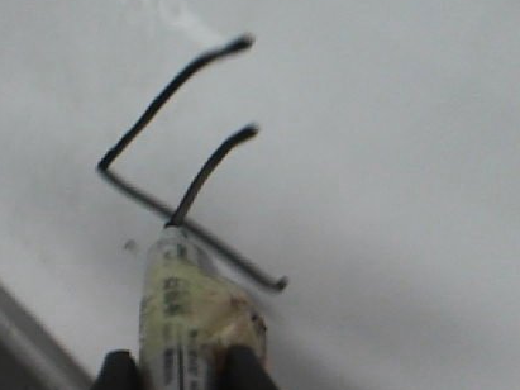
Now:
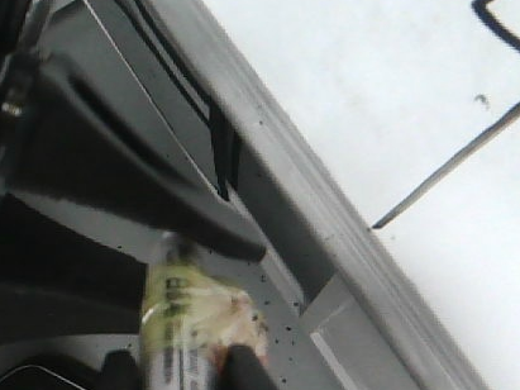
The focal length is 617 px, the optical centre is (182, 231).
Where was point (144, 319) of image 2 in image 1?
moved
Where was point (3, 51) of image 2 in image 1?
moved
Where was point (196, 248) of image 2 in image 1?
moved
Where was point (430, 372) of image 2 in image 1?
out of view
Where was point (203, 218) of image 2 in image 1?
moved
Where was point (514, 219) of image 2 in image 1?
hidden
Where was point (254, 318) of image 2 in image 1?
moved
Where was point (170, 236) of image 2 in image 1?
moved
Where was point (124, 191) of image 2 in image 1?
moved
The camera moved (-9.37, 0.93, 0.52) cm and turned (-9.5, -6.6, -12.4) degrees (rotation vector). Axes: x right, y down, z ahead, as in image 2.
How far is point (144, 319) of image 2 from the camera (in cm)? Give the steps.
Match in image 1: it moved, so can't triangulate
Depth by eye ≈ 12.4 cm
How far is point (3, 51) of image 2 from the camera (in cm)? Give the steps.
Match in image 1: it moved, so can't triangulate
Depth by eye ≈ 13.6 cm
